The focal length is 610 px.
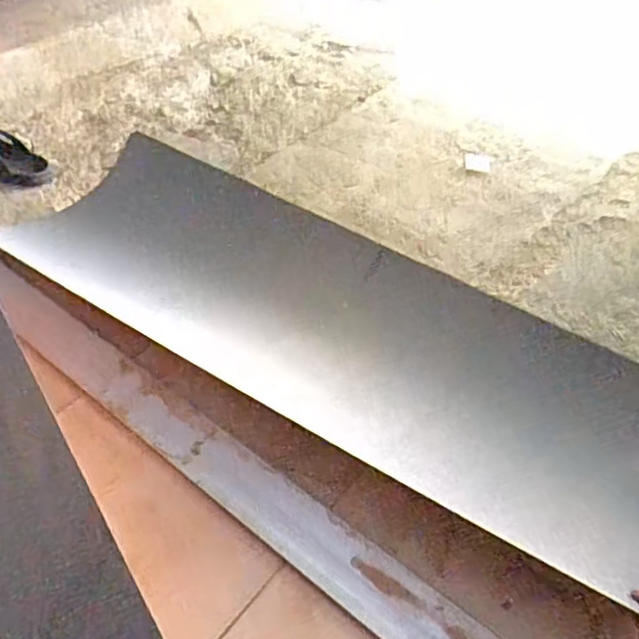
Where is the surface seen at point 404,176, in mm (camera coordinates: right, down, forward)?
(185, -309, 1339)

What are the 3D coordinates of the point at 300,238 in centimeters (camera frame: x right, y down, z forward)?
(-3.4, -14.1, 107.8)

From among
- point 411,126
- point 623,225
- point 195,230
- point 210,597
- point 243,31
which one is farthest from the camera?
point 243,31

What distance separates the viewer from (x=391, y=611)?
625 millimetres

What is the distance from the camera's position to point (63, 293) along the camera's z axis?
3.223 feet

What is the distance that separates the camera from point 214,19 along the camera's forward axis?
2049 millimetres

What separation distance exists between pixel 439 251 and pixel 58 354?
0.68 m

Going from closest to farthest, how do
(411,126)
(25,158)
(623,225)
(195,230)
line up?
(195,230) < (623,225) < (25,158) < (411,126)

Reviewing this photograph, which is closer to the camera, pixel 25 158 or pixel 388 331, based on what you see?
pixel 388 331

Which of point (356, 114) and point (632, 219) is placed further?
point (356, 114)

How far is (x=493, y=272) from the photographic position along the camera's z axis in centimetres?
110.9

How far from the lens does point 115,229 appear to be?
1.08 meters

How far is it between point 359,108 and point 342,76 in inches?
8.53

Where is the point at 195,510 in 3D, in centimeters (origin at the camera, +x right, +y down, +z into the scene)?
(-15.8, 24.3, 76.1)

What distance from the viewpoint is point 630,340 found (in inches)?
38.92

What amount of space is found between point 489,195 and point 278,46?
1025 millimetres

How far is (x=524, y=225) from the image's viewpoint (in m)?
1.22

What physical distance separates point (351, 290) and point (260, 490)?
1.215 feet

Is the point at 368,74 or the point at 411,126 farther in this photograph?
the point at 368,74

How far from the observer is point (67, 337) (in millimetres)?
922

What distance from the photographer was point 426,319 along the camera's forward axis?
921 millimetres

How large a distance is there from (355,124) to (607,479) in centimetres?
107.0

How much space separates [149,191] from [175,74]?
77.6cm
